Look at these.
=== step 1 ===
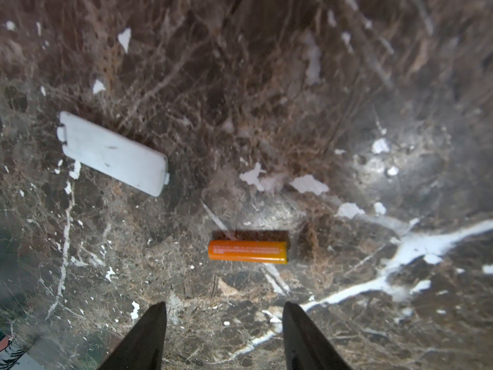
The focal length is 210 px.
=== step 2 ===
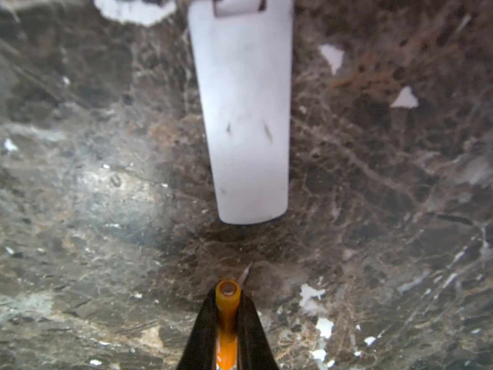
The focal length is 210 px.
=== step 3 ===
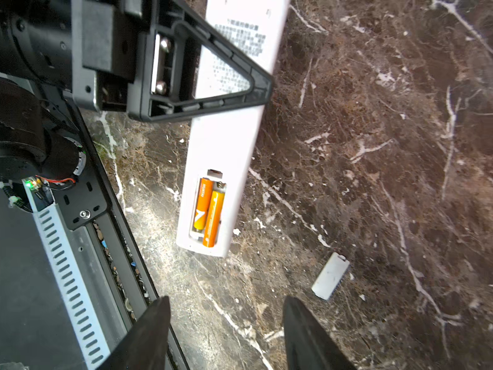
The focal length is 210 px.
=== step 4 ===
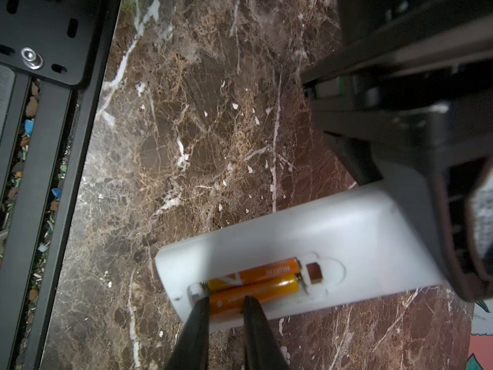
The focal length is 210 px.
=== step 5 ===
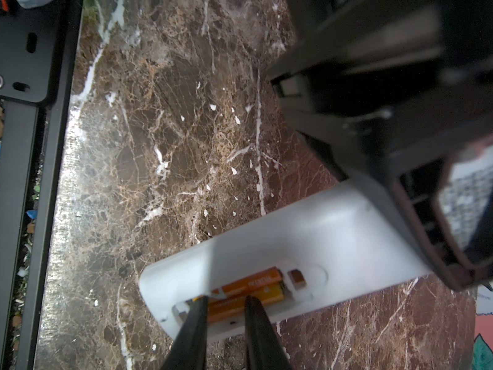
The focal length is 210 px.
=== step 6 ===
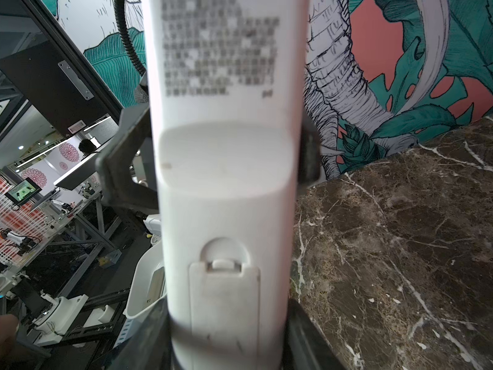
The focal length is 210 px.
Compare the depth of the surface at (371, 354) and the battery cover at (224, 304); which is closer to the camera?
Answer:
In the depth comparison of the surface at (371, 354) and the battery cover at (224, 304), the closer one is the battery cover at (224, 304).
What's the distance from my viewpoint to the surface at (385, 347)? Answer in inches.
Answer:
Seen from the camera, the surface at (385, 347) lies at a depth of 11.6 inches.
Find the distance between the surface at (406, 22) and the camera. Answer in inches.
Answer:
The surface at (406, 22) appears at a camera distance of 18.7 inches.
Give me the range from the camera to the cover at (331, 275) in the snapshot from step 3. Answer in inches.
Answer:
Measured from the camera, the cover at (331, 275) in the snapshot from step 3 is 11.8 inches away.
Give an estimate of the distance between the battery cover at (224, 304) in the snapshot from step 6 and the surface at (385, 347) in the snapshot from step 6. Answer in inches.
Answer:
distance from the battery cover at (224, 304) in the snapshot from step 6 to the surface at (385, 347) in the snapshot from step 6 is roughly 13.4 inches
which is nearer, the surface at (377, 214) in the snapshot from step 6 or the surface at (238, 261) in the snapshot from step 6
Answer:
Between the surface at (238, 261) in the snapshot from step 6 and the surface at (377, 214) in the snapshot from step 6, the nearer to the camera turns out to be the surface at (238, 261) in the snapshot from step 6.
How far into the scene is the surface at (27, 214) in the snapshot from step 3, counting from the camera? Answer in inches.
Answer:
The surface at (27, 214) in the snapshot from step 3 lies at roughly 11.6 inches from the camera.
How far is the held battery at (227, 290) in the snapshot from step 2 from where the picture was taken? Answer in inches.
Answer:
From the lens, the held battery at (227, 290) in the snapshot from step 2 is about 3.4 inches away.
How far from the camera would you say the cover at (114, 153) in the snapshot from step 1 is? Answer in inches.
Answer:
The depth of the cover at (114, 153) in the snapshot from step 1 is 4.1 inches.
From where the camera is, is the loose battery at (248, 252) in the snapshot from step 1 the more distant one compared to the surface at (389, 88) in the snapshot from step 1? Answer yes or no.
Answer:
Yes.
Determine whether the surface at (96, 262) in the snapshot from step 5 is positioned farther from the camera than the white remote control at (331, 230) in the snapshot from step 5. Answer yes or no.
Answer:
Yes.
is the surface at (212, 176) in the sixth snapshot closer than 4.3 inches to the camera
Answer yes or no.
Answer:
Yes.
